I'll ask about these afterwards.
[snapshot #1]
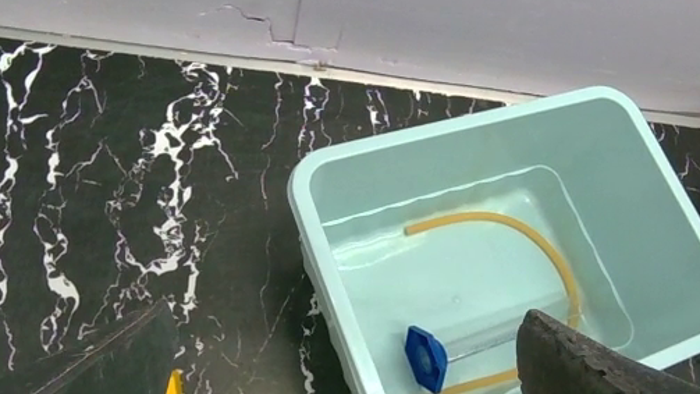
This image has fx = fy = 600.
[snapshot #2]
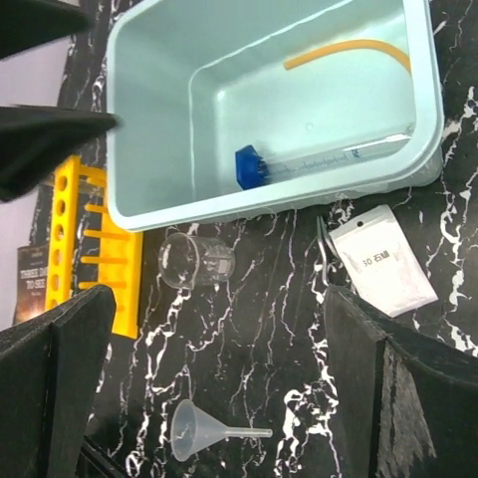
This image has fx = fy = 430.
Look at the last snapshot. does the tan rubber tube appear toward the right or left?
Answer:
right
